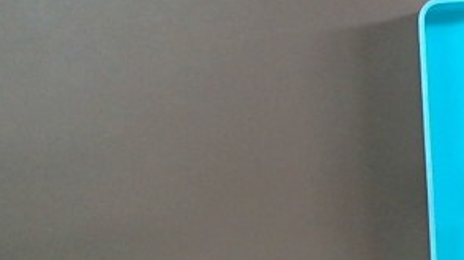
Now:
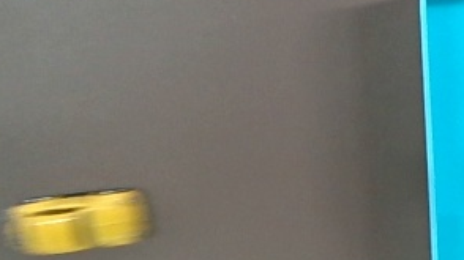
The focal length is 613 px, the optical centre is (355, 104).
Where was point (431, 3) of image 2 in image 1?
[430, 23]
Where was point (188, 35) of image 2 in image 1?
[197, 53]
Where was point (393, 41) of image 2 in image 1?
[394, 59]
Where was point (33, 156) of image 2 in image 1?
[45, 170]
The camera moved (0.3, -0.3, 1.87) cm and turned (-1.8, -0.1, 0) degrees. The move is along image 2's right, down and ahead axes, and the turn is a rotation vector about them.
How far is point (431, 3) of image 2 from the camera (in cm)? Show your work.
In image 1: (430, 23)
Lens distortion: small
Without the rotation = (430, 23) rotated by (1.8, 0.1, 0) degrees = (431, 3)
Disparity in x = 431 - 431 = 0 px, too small to triangulate
Depth by eye ≈ 49.6 cm
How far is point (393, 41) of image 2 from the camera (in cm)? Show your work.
In image 1: (394, 59)
Lens distortion: small
Without the rotation = (394, 59) rotated by (1.8, 0.1, 0) degrees = (395, 40)
Disparity in x = 395 - 393 = 2 px, too small to triangulate
Depth by eye ≈ 50.2 cm
